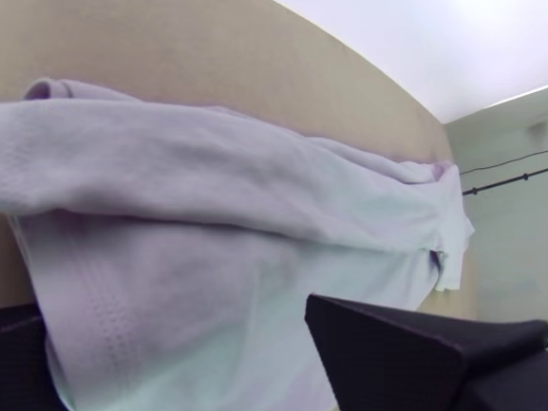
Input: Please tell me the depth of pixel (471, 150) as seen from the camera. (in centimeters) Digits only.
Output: 169.1
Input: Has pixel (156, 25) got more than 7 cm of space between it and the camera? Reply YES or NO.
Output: YES
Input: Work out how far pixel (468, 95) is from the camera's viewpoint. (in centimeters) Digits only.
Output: 74.1
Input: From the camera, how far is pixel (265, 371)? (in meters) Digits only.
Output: 0.140
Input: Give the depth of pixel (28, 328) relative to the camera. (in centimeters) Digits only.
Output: 5.1
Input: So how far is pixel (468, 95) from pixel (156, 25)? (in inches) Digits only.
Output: 34.2
